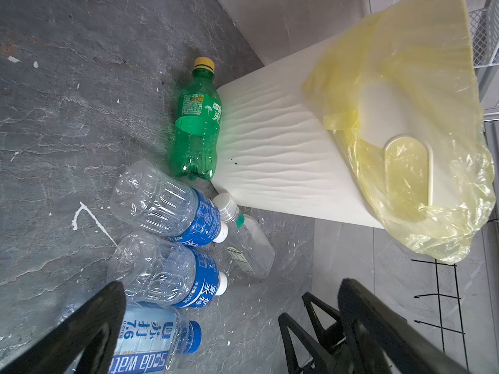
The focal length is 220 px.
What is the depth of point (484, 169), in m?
0.167
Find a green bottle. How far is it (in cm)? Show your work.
Position in the image: (196, 125)
Endpoints: (190, 178), (203, 56)
Span in pixels = sqrt((203 - 190)**2 + (178 - 56)**2) = 123 px
Real span ~ 16.3 cm
Depth = focal length * real span / span in pixels = 220 * 16.3 / 123 = 29.2 cm
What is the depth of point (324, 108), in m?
0.223
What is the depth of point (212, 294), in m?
0.274
